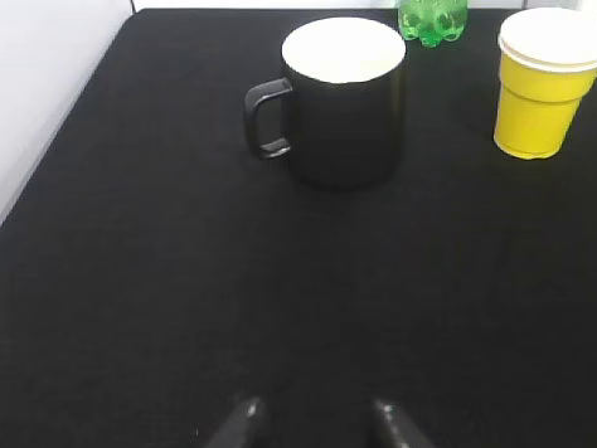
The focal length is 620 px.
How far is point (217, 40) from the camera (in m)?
0.580
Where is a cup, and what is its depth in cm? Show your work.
Location: (340, 87)
Opposite edges: (244, 101), (403, 104)
Size in pixels = √((403 − 244)² + (104 − 101)²) = 159 px
Real size ≈ 10.5 cm
Distance = focal length × real size / size in pixels = 620 × 10.5 / 159 = 40.9 cm
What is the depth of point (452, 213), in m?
0.411
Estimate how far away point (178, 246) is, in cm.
39.9
